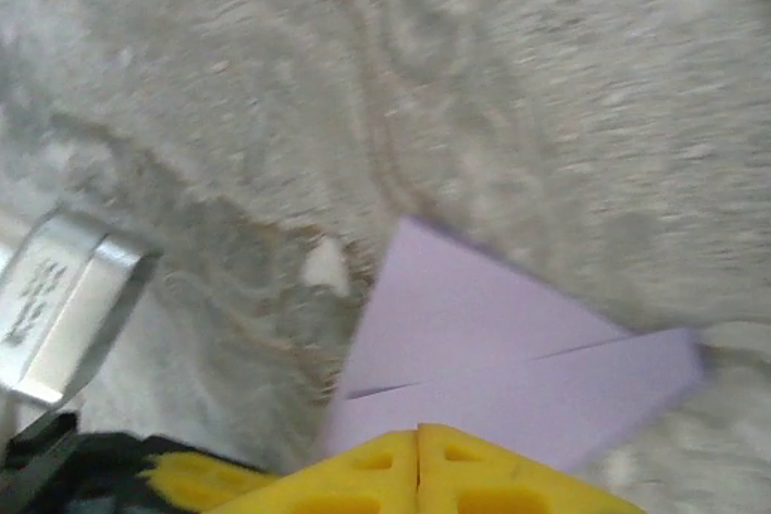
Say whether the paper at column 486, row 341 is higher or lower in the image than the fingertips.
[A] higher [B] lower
A
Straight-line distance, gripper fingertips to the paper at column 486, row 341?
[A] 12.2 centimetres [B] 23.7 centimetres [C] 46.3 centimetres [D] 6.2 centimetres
D
